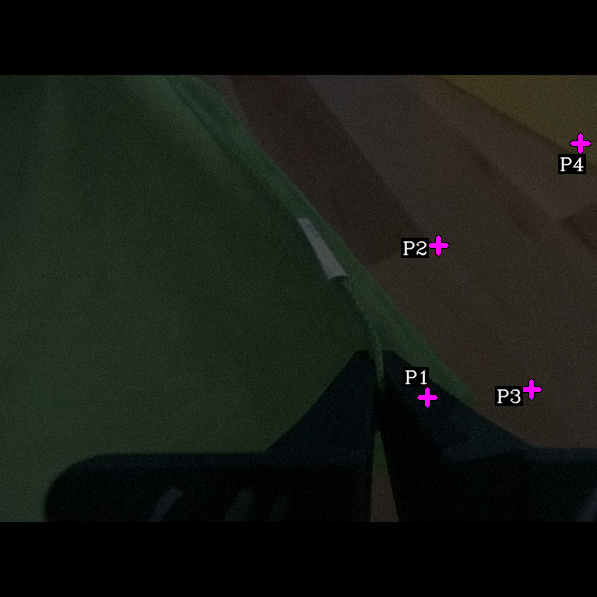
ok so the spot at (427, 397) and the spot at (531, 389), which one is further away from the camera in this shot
spot at (531, 389)

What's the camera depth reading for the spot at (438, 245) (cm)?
15.0

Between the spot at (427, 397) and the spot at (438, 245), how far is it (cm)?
9.0

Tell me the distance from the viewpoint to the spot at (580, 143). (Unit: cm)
15.3

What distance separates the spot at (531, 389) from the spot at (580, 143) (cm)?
11.0

